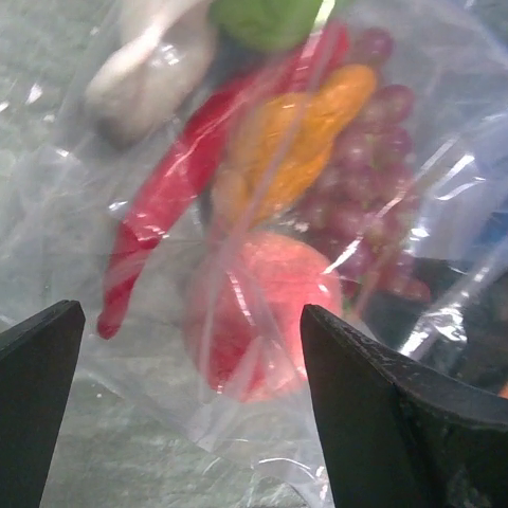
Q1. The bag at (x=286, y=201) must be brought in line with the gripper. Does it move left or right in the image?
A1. Left

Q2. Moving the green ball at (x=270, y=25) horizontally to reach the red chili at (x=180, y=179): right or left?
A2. Left

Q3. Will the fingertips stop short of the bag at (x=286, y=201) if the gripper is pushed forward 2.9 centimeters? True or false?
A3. True

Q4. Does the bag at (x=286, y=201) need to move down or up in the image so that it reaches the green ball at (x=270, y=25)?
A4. Up

